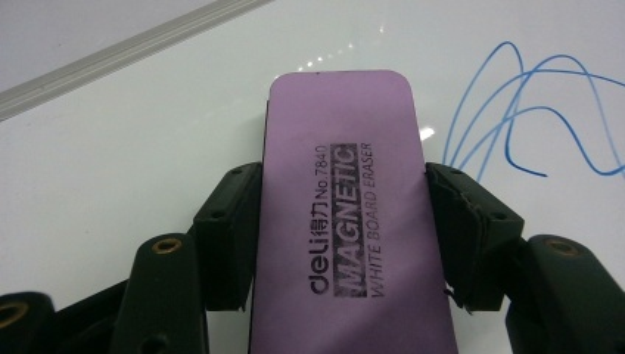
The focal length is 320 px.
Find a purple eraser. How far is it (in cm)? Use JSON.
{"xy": [350, 298], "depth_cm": 7.4}
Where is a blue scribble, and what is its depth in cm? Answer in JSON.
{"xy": [515, 111], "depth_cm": 13.8}
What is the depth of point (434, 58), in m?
0.15
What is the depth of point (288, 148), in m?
0.09
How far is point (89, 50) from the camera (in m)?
0.18
